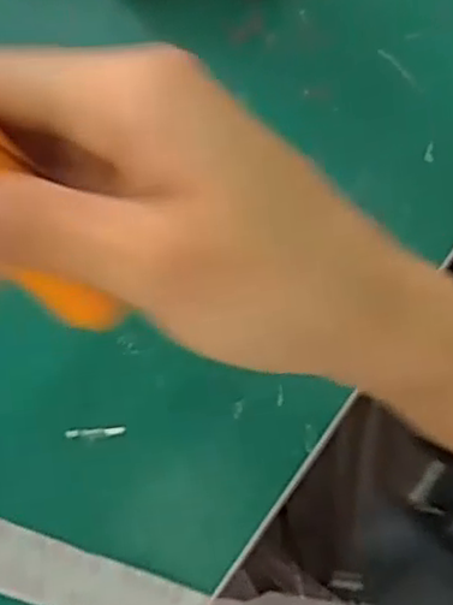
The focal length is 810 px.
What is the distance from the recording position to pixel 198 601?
0.919 ft

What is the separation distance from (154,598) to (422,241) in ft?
0.55

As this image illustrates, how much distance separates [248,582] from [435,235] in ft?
0.51

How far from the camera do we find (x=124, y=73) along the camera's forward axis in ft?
0.55

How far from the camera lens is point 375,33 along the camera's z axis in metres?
0.35

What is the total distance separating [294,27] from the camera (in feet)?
1.17

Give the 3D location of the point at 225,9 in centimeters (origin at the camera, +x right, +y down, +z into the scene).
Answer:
(0.0, -13.2, 36.3)

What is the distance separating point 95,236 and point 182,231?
1.8 centimetres

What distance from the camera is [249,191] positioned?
0.531 feet

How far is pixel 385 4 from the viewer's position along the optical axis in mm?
355

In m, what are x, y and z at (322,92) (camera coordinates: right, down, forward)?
(0.041, -0.090, 0.344)

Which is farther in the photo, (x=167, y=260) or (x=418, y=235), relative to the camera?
(x=418, y=235)

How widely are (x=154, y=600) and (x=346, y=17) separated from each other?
0.827 ft

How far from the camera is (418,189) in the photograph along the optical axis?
32.7 cm

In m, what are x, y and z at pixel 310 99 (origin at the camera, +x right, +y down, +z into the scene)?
(0.036, -0.087, 0.343)

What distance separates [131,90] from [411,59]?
21.7cm

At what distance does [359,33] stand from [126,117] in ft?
0.72

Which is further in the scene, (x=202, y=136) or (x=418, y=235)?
(x=418, y=235)

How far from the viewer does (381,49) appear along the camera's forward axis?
349 mm

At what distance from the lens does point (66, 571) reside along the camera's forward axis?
25.0 cm
